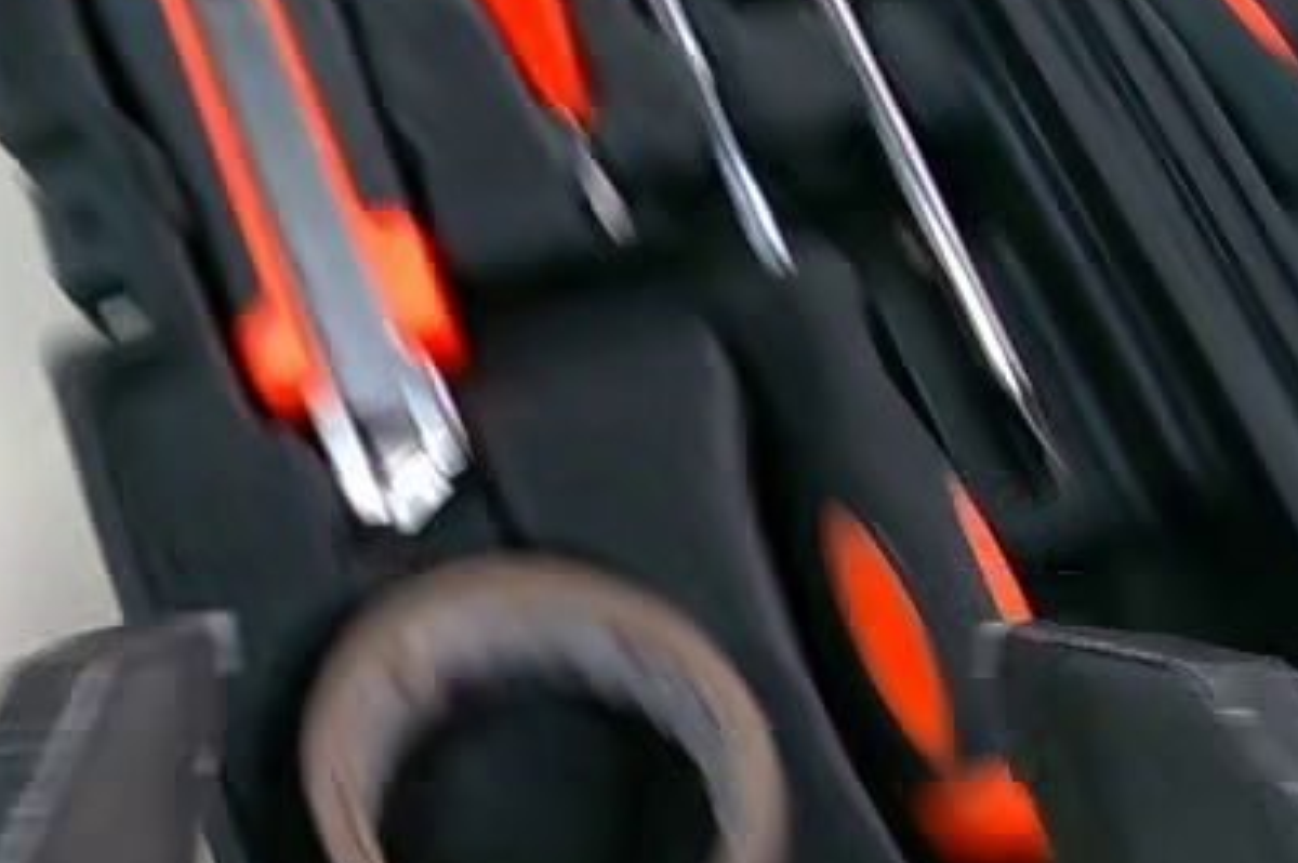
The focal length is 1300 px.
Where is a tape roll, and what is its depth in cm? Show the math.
Position in the image: (540, 601)
Edge pixels: (303, 716), (791, 849)
Size in the image = √((791 − 303)² + (849 − 716)²) = 506 px
Actual size ≈ 5.8 cm
Depth = focal length × actual size / size in the image = 1300 × 5.8 / 506 = 14.9 cm
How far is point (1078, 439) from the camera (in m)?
0.17
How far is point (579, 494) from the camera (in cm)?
16.3
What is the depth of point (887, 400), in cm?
16.4
